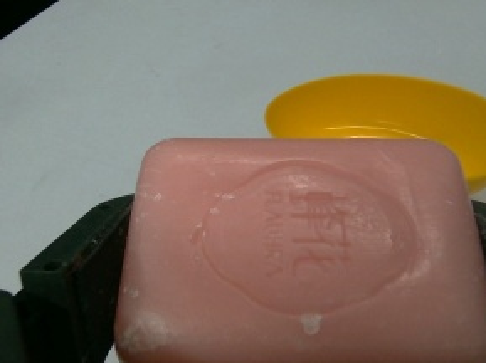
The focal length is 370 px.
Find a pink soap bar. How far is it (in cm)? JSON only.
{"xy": [305, 264], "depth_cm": 7.5}
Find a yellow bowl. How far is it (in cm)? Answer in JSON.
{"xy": [355, 105], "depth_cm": 21.7}
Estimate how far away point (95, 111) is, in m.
0.35
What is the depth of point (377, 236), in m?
0.08
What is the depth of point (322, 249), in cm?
7.6
